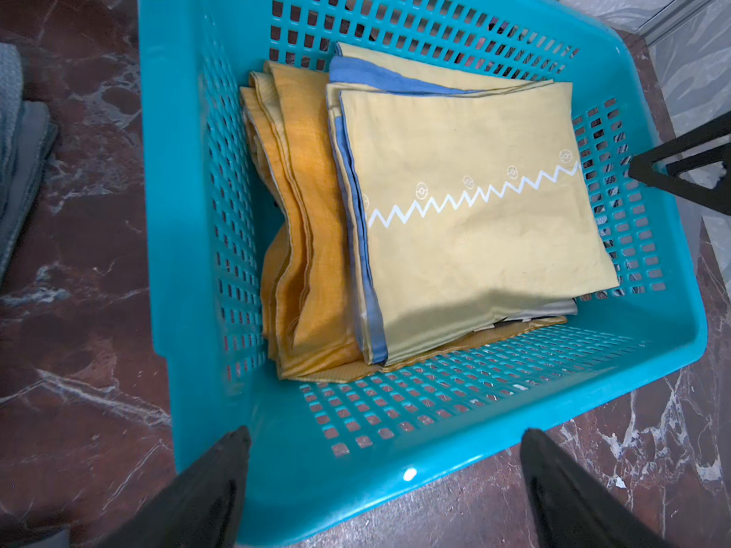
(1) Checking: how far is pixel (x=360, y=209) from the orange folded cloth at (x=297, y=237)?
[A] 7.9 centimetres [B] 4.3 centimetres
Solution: B
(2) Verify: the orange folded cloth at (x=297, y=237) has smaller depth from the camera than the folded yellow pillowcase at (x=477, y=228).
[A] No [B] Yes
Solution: B
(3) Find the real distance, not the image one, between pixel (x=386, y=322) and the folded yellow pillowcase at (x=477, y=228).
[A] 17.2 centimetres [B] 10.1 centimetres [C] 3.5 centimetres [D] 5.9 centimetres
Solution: B
